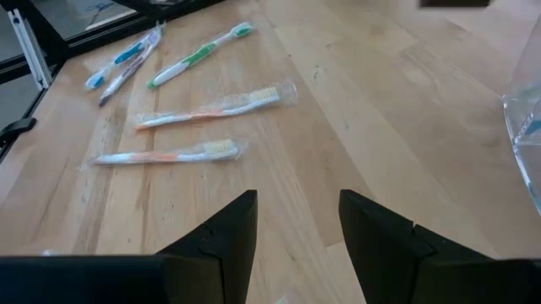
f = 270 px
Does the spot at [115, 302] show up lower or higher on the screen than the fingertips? lower
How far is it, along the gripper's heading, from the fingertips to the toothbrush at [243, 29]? ~37.0 cm
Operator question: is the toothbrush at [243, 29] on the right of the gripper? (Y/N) N
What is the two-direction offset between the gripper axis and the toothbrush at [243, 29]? 5.6 cm to the left / 8.7 cm up
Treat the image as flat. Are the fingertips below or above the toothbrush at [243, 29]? below
